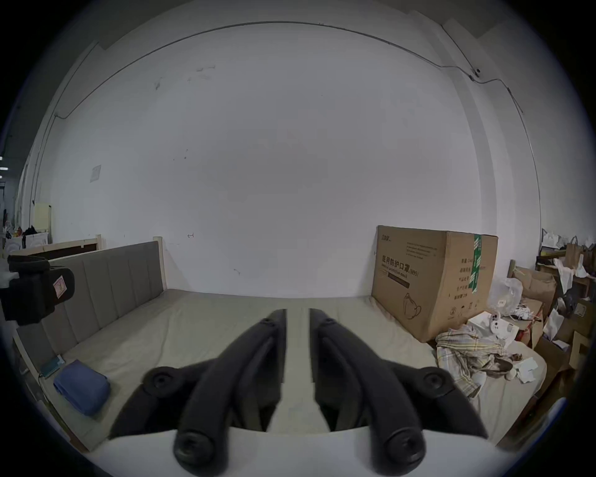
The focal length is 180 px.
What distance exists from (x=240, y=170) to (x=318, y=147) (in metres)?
0.527

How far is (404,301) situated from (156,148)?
6.275 feet

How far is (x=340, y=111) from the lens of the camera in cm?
101.8

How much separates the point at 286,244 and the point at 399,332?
0.800 m

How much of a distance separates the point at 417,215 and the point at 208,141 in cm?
159.3

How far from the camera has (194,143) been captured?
972 millimetres

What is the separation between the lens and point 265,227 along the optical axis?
42.08 inches

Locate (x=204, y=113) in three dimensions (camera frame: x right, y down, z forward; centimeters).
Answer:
(-68.1, -91.2, 94.9)

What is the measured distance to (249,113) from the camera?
981 millimetres

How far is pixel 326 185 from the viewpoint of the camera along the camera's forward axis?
42.05 inches

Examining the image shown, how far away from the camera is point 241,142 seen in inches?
39.45

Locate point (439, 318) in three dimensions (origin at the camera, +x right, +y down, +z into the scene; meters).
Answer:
(0.612, 0.344, 0.550)

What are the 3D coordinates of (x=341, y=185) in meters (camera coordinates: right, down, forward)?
(0.278, -0.339, 1.074)

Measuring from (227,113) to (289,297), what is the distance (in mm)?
1346

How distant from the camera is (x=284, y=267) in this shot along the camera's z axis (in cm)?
110.0

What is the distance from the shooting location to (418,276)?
68.2 cm

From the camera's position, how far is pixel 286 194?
1.059 meters

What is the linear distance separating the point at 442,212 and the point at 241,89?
1.864 meters
